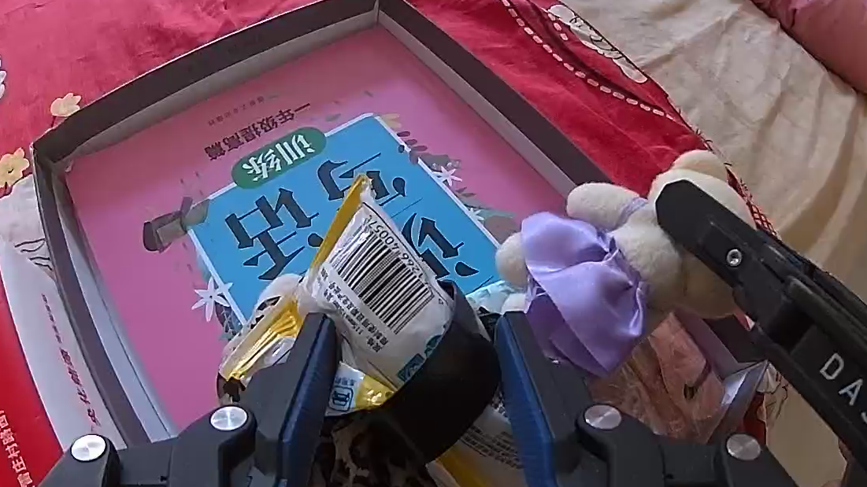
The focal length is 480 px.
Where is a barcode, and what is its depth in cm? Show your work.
Pixel: (380, 283)
Opposite edges: (353, 242), (416, 317)
Apparent size = √((416 - 353)² + (317 - 242)²) = 98 px
Physical size ≈ 2.3 cm
Depth = focal length · physical size / apparent size = 480 · 2.3 / 98 = 11.3 cm
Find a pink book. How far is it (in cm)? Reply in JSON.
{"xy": [264, 153], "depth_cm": 23.2}
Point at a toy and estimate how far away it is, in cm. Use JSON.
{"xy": [627, 250], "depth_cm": 14.5}
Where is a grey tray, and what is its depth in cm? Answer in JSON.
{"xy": [235, 45], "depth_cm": 24.0}
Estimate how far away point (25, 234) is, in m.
0.189
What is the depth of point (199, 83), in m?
0.238
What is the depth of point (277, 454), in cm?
6.8
